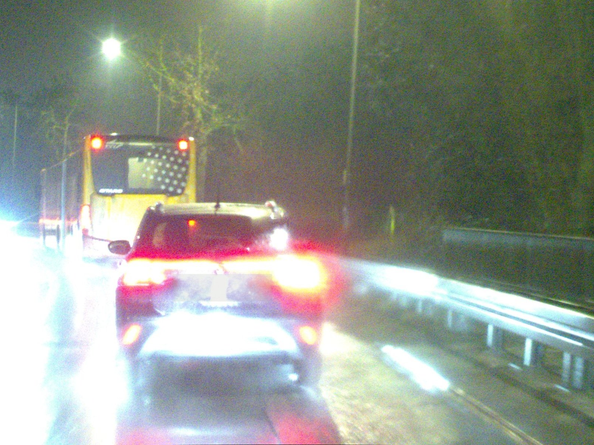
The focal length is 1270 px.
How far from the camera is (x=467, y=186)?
30.3 meters

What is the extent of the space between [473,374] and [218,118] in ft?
95.8

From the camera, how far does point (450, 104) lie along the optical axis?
30677 mm

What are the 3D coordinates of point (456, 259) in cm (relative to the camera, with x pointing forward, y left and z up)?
(2444, -305, -71)

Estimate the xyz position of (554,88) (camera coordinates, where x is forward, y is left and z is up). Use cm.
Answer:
(1958, -396, 205)

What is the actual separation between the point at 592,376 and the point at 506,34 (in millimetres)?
12550

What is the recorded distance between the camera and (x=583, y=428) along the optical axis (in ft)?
27.3

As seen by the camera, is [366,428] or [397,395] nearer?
[366,428]

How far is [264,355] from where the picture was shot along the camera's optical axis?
31.3 feet

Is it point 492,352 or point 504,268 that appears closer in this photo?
point 492,352

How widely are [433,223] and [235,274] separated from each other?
22.1m

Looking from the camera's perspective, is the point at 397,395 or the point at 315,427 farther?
the point at 397,395

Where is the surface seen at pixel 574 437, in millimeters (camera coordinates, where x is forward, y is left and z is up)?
(8034, -1745, -1342)

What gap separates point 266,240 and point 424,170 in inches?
880

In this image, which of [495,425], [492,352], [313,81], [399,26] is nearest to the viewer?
[495,425]

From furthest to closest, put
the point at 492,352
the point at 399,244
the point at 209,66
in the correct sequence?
the point at 209,66 > the point at 399,244 > the point at 492,352

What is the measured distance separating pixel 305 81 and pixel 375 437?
146 feet

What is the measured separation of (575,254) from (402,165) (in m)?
13.7

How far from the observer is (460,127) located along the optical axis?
29.9m

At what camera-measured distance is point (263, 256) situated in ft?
31.6

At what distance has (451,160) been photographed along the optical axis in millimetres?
27503

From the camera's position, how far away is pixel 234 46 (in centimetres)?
4153

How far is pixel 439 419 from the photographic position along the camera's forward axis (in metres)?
8.92
